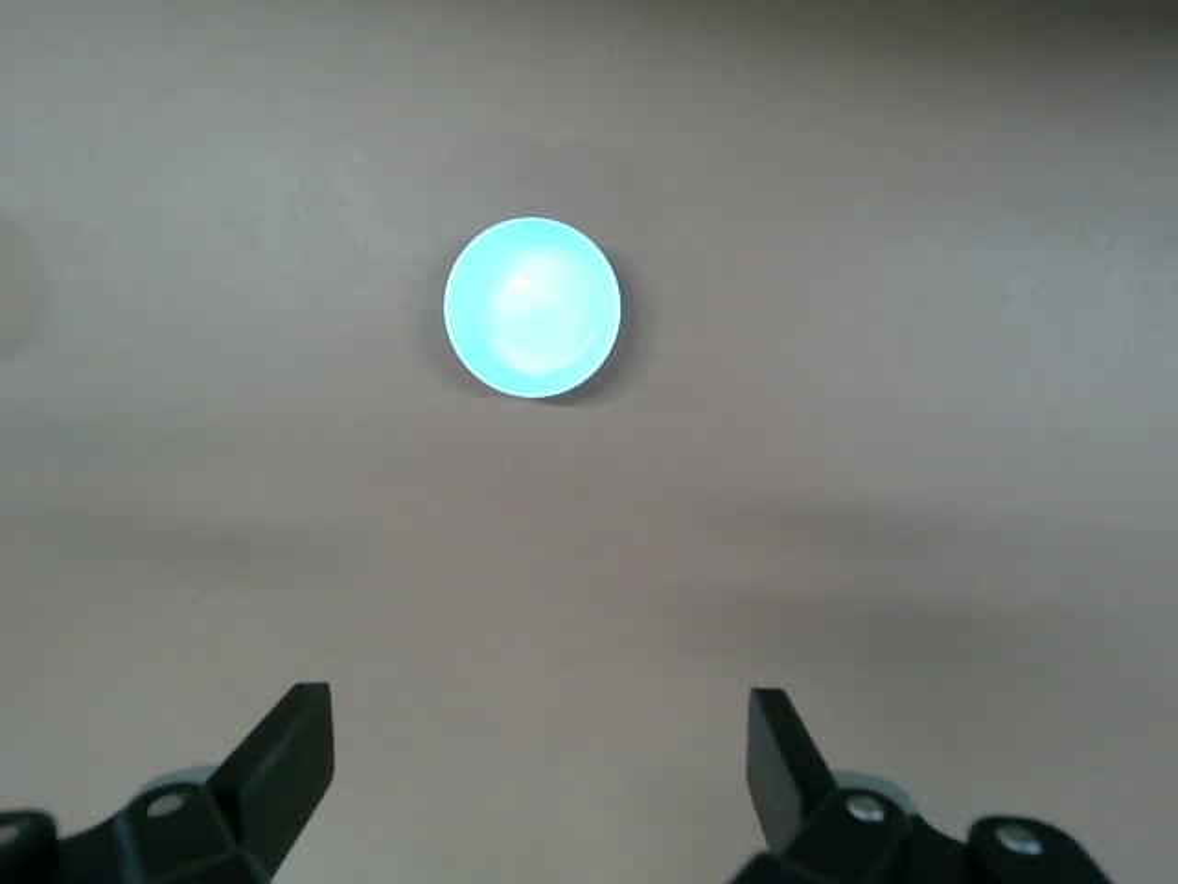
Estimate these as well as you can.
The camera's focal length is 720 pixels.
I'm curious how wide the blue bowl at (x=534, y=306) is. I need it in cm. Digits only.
12.5
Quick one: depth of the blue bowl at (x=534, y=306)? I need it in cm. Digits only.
51.8
